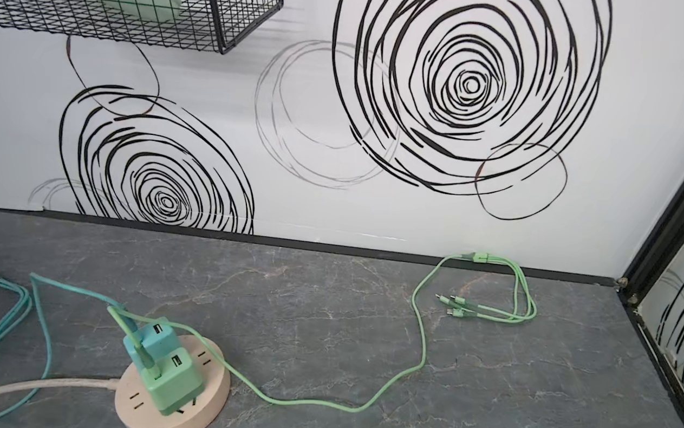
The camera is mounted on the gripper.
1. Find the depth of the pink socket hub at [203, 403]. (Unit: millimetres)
about 356 millimeters
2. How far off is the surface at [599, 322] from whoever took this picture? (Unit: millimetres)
about 447 millimeters
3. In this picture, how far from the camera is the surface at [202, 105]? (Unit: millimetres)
about 546 millimeters
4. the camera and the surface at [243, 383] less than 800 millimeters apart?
yes
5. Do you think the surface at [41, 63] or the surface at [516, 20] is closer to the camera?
the surface at [516, 20]
